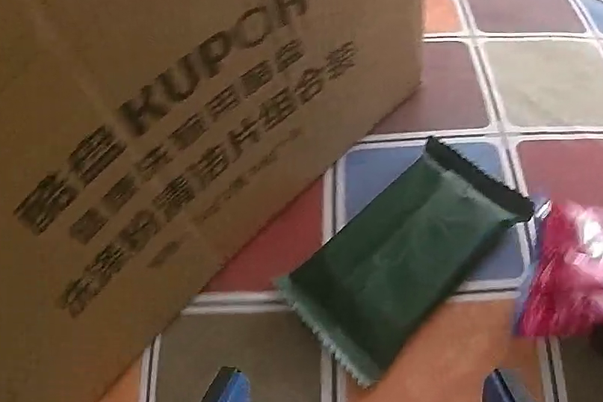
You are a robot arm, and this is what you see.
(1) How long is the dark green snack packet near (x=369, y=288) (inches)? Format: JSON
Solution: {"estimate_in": 3.5}
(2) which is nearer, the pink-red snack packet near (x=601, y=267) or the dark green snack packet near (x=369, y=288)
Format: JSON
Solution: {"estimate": "pink-red snack packet"}
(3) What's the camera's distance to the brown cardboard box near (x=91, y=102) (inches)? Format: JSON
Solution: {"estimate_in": 3.6}
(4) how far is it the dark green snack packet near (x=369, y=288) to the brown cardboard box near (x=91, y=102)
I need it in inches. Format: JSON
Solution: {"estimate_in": 4.2}
